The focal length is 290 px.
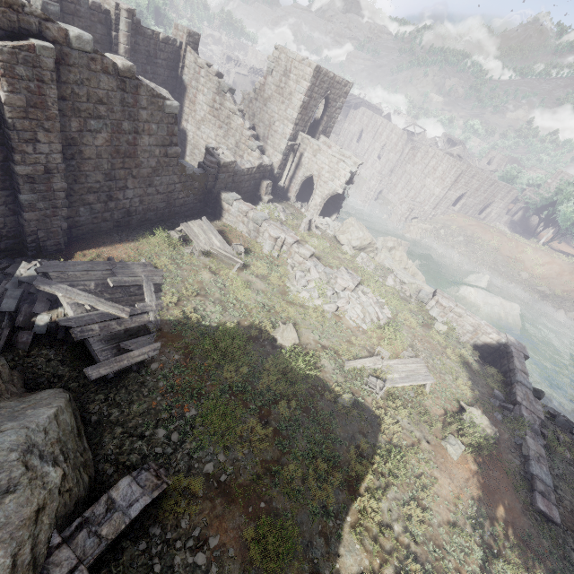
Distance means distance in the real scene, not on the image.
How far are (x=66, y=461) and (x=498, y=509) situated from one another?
11.9 m

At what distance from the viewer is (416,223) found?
1567 inches

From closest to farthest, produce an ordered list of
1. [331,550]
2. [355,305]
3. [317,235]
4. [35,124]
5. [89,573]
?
[89,573], [331,550], [35,124], [355,305], [317,235]

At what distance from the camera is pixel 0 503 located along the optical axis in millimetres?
4535

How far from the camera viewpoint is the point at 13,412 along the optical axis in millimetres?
5832

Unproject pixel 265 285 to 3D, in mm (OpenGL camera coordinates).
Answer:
(-1031, 66, -14039)

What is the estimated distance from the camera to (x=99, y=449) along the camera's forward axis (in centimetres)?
679

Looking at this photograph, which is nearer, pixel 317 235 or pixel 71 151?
pixel 71 151

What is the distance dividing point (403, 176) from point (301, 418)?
1879 inches

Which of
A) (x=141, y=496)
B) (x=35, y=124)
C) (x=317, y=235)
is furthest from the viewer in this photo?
(x=317, y=235)

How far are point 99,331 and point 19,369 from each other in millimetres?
1978

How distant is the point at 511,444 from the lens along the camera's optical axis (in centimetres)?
1123

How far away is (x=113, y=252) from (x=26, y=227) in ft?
9.50

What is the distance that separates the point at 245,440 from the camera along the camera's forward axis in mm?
8023

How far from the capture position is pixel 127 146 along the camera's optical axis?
11562mm

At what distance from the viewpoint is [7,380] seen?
6.71m

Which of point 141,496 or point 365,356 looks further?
point 365,356

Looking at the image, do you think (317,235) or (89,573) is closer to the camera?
(89,573)

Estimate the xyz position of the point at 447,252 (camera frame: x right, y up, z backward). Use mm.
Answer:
(21057, 4542, -37750)

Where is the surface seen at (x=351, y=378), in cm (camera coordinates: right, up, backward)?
(249, -357, -1116)

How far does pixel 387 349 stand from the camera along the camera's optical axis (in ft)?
42.2

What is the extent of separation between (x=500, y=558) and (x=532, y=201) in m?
55.0

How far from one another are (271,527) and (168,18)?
91775 millimetres
